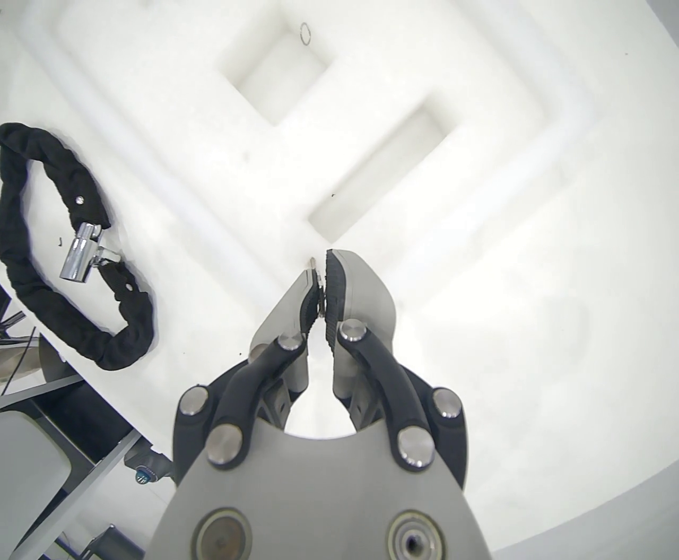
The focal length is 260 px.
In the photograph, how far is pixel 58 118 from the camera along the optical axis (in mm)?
206

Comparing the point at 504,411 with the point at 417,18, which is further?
the point at 504,411

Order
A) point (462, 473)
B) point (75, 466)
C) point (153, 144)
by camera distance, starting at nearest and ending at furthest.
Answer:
point (462, 473) → point (153, 144) → point (75, 466)

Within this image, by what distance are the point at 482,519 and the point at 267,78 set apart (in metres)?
0.45

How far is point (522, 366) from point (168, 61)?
1.102ft

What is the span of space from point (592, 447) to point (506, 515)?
0.12 metres

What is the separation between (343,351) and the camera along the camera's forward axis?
8.1 centimetres

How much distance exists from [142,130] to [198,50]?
0.06 m

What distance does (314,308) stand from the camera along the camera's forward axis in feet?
0.36

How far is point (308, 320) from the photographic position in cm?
10.2

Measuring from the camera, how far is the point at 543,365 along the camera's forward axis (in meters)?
0.20

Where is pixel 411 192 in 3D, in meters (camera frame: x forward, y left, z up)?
(0.154, -0.050, 0.048)

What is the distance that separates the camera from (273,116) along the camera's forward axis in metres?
0.15

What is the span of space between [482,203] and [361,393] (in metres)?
0.14

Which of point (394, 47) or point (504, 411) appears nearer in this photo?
point (394, 47)

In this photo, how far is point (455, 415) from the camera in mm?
71

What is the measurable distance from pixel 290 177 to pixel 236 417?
0.13 metres

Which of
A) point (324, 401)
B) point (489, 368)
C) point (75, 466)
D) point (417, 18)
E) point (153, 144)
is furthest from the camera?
point (75, 466)

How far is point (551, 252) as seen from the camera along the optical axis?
17.3 centimetres

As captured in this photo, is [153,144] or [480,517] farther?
[480,517]

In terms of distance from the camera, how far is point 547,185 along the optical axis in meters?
0.16

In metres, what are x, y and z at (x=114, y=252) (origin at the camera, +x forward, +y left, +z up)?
(0.224, 0.197, 0.017)

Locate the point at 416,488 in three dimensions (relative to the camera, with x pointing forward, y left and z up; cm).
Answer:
(5.3, -1.9, -4.8)
